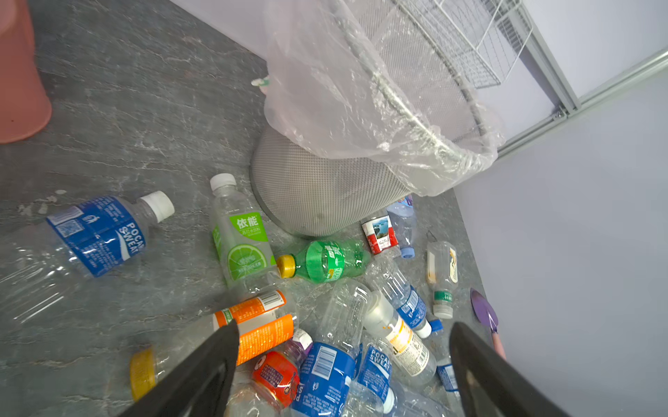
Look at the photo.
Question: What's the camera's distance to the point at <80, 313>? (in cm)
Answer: 22.6

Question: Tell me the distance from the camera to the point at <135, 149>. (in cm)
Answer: 31.1

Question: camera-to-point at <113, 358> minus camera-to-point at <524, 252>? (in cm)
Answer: -48.5

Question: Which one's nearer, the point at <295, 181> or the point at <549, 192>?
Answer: point at <295, 181>

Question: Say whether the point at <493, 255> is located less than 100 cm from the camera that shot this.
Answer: Yes

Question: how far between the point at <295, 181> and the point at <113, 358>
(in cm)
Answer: 24.7

